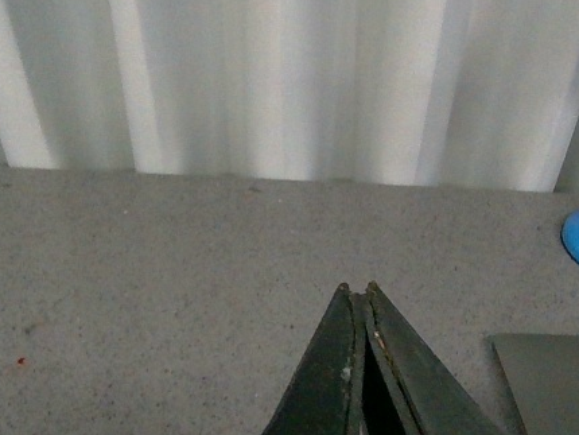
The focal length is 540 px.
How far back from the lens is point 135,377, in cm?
About 39.8 cm from the camera.

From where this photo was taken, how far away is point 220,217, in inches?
About 22.6 in.

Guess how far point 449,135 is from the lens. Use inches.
Around 24.1 in.

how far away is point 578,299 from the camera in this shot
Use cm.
Looks like 48.1 cm.

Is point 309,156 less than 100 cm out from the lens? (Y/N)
Y

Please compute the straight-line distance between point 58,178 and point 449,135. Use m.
It's about 0.457 m.

